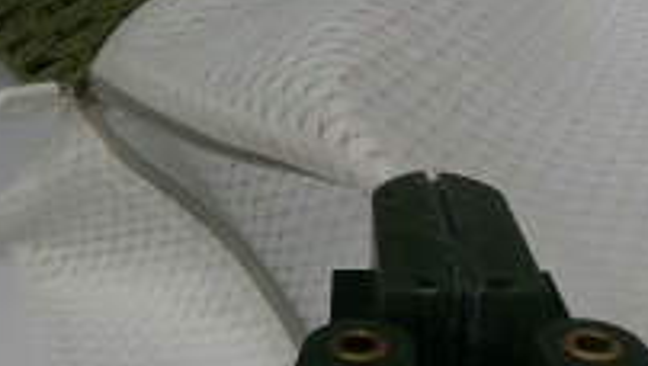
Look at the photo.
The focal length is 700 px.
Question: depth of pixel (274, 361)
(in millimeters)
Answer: 230 millimeters

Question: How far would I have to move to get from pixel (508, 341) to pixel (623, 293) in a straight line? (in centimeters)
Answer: 15.5 centimeters

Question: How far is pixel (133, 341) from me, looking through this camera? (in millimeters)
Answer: 248 millimeters

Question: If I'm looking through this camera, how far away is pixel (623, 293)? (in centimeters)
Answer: 21.3 centimeters

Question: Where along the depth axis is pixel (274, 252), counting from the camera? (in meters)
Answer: 0.222 meters

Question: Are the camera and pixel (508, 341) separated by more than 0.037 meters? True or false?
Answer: true

